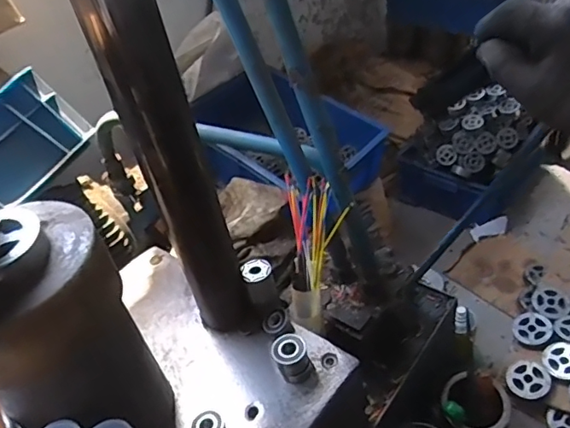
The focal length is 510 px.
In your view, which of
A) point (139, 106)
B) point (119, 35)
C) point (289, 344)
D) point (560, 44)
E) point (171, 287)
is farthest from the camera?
point (171, 287)

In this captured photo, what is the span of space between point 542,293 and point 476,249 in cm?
23.0

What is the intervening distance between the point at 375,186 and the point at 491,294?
0.371 metres

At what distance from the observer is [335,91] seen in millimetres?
1701

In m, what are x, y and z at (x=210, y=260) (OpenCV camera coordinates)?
(-0.084, 0.054, 0.599)

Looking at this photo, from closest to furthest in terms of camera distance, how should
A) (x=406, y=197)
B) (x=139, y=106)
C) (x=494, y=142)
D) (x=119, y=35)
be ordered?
(x=119, y=35), (x=139, y=106), (x=494, y=142), (x=406, y=197)

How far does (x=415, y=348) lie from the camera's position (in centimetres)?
78.8

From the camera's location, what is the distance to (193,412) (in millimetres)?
588

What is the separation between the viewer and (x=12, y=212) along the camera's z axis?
17.41 inches

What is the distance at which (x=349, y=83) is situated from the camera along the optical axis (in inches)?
65.81

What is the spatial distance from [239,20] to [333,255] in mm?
364

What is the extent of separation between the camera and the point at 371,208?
1.204m

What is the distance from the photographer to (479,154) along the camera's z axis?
1241 mm

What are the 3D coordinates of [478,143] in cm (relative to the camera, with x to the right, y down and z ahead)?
(48.1, -17.6, 123.9)

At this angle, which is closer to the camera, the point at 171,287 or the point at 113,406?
the point at 113,406

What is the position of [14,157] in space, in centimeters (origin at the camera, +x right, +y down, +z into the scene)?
(-34.6, -7.3, 69.6)

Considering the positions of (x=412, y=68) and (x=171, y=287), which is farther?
(x=412, y=68)

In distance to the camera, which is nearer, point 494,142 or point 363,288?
point 363,288

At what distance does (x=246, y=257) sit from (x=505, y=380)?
56.0 centimetres

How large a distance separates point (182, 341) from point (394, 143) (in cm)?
108.0

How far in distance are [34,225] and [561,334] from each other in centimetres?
96.6

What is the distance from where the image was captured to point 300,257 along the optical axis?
0.722 metres

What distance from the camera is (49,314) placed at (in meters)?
0.397
